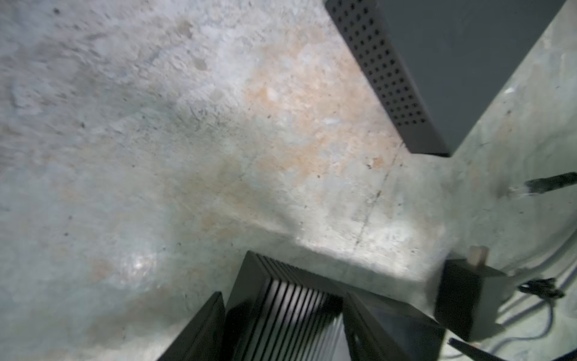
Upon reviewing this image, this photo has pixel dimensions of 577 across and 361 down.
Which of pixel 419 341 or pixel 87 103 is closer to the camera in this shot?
pixel 87 103

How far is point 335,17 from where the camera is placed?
10.4 centimetres

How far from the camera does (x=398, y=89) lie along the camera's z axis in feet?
0.355

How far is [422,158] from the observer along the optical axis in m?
0.142

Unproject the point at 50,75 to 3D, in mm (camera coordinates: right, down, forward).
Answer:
(-86, -38, 74)

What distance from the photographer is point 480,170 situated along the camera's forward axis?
16.6cm

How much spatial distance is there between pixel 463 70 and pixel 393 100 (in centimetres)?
3.8

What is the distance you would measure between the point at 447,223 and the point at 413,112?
4.00 inches

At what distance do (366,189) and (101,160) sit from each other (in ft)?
0.447

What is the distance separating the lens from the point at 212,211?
0.100 meters

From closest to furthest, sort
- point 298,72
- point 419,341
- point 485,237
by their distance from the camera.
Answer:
1. point 298,72
2. point 419,341
3. point 485,237

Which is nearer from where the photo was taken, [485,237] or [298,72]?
[298,72]

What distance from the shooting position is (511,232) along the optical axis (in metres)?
0.194

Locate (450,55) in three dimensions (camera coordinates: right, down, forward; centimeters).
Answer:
(8.6, -6.3, 10.5)

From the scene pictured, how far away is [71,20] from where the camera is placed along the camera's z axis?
0.243 feet

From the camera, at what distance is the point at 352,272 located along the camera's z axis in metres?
0.135

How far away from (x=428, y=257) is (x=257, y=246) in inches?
5.43
